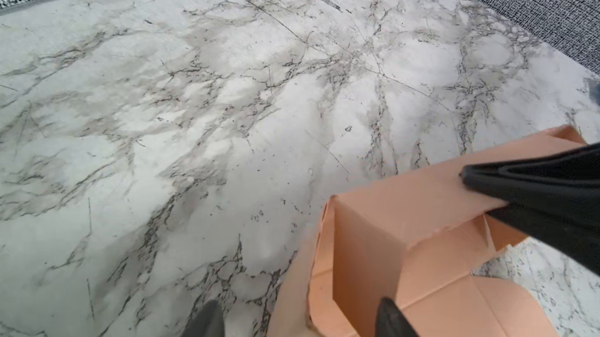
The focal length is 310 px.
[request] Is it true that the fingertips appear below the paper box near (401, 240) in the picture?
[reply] Yes.
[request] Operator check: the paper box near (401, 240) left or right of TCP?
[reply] Pretty sure it's right.
